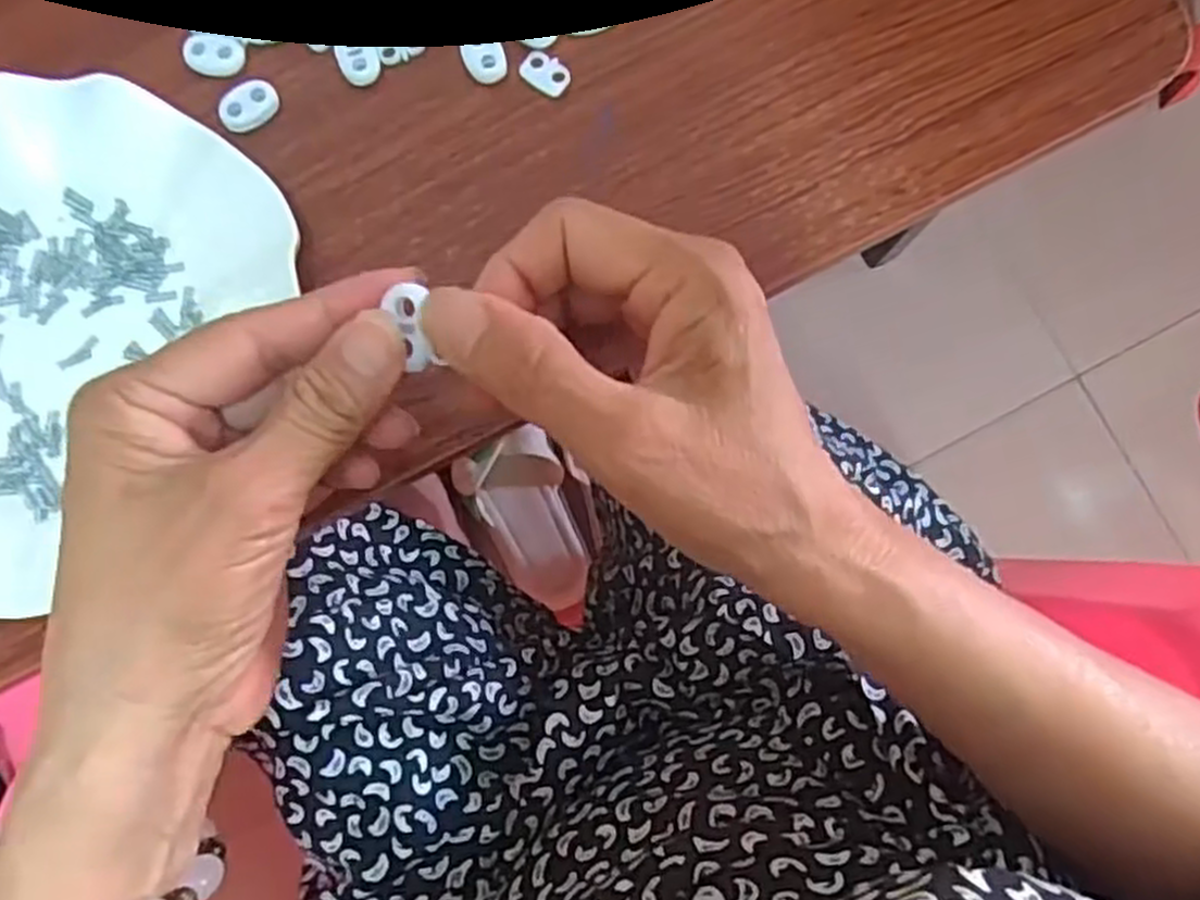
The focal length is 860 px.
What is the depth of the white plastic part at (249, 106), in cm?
33.0
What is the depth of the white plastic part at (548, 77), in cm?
33.4
